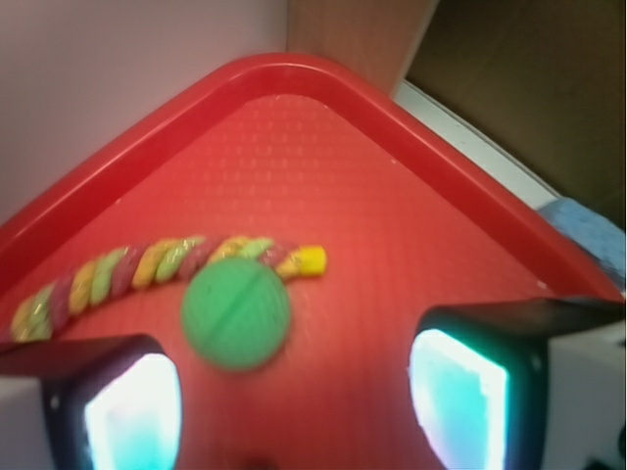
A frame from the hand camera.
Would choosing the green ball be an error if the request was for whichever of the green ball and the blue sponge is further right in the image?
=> yes
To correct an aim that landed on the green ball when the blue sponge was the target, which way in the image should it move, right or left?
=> right
